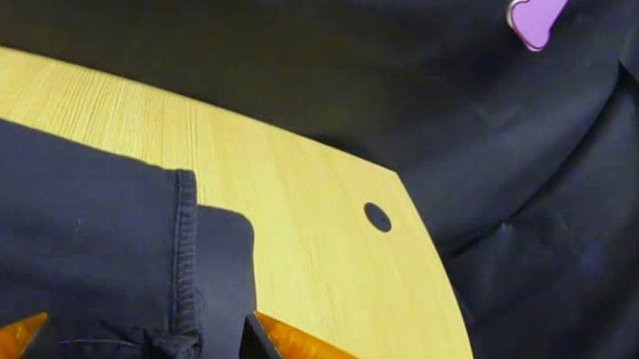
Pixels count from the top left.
[request] In this picture, how far from the camera is point (300, 321) in metres? Roughly is fine. Just the number.
[reply] 0.31
[request] From where this photo was taken, how far away is point (239, 163) in metres? Roughly is fine. Just the number.
[reply] 0.42
[request] From this vantage point, how far off is point (94, 352) in metres? Roughly is fine. Just the number.
[reply] 0.17
[request] Of point (79, 6) and point (87, 169), which lies nearer to the camera?
[reply] point (87, 169)
[request] Quick one: point (449, 44) or point (256, 300), which is farther out from the camera?
[reply] point (449, 44)
[request] I want to know how far point (300, 321) is from point (239, 163). [metres] Roughly is fine. Just the number.
[reply] 0.21
